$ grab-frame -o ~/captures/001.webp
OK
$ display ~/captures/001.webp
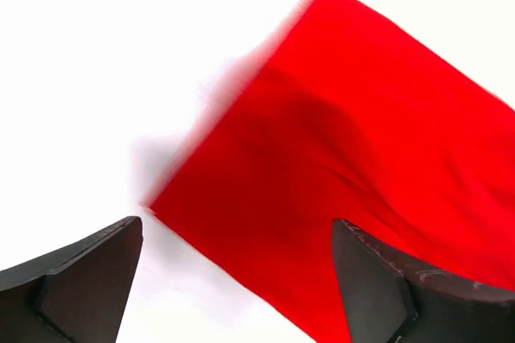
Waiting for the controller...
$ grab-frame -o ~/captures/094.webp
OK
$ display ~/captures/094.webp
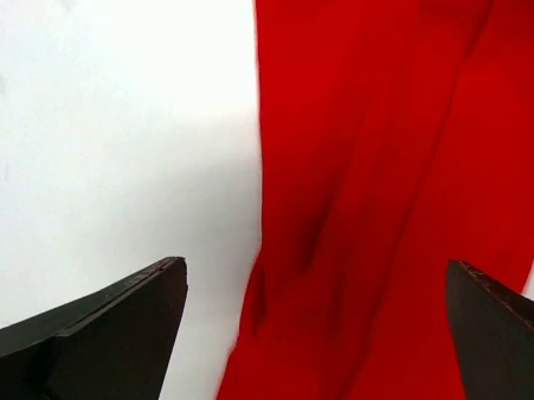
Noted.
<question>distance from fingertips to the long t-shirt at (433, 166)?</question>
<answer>Approx. 0.168 m.</answer>
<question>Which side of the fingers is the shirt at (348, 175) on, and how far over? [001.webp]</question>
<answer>Right: 0.064 m.</answer>
